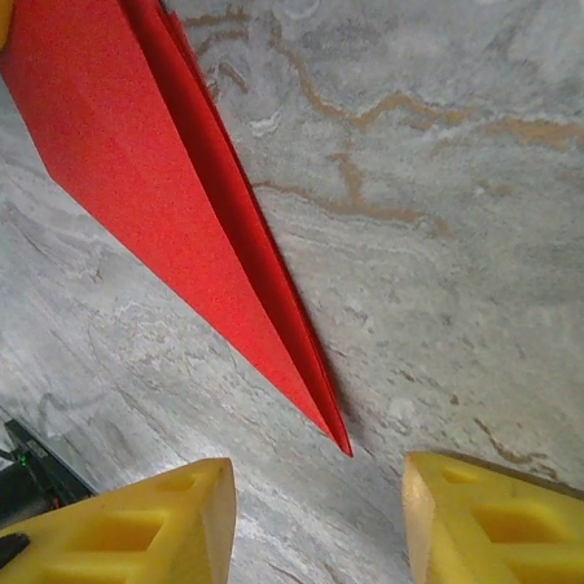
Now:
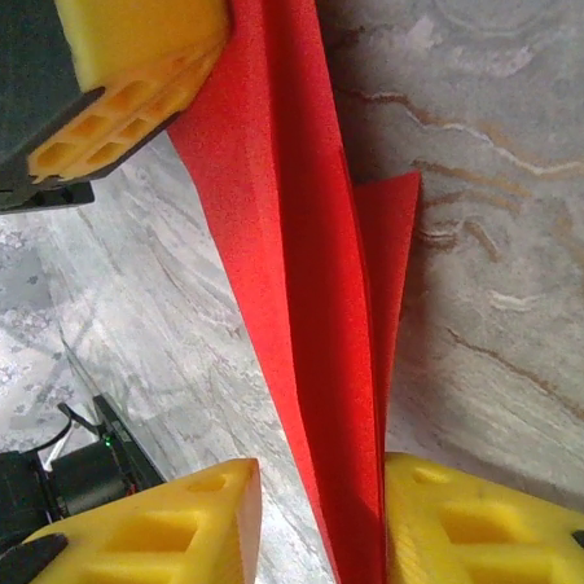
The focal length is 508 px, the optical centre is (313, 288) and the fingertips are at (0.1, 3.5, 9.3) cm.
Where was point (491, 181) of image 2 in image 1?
[225, 17]
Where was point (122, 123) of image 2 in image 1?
out of view
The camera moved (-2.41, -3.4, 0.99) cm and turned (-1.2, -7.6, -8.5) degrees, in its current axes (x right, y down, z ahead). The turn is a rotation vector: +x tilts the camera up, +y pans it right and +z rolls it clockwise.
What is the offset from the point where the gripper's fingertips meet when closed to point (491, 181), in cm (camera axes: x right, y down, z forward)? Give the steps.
In image 1: (225, 17)
Lens distortion: small
With the camera's turn undone = (225, 17) rotated by (1.2, 7.6, 8.5) degrees = (334, 1)
Shift in y = 1 - 181 = -180 px
Pixels from centre = 1 - 288 = -287 px
Depth = (focal length × move down - pixels from centre × move ahead) / shift = (508 × (-3.4) - (-287) × 0.99) / (-180) = (-1727.2 - (-284.13)) / (-180) = -1443.07 / (-180) = 8.0 cm
Right of the camera = (x - centre x) × depth / focal length = (491 - 313) × 8.0 / 508 = 2.8 cm
Down from the camera = (y - centre y) × depth / focal length = (181 - 288) × 8.0 / 508 = -1.7 cm
From the fingertips = (right, down, depth) - fingertips = (2.8, -1.7, 8.0) - (0.1, 3.5, 9.3) = (2.7, -5.2, -1.3) cm
Would the fingertips close on that exact spot? no
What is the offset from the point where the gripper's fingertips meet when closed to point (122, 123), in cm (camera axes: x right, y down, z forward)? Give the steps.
In image 1: out of view, so can't triangulate
Depth by eye ≈ 12.4 cm
Right of the camera = (x - centre x) × depth / focal length = (122 - 313) × 12.4 / 508 = -4.7 cm
Down from the camera = (y - centre y) × depth / focal length = (123 - 288) × 12.4 / 508 = -4.0 cm
From the fingertips = (right, down, depth) - fingertips = (-4.7, -4.0, 12.4) - (0.1, 3.5, 9.3) = (-4.8, -7.5, 3.1) cm
Would the fingertips close on that exact spot? no
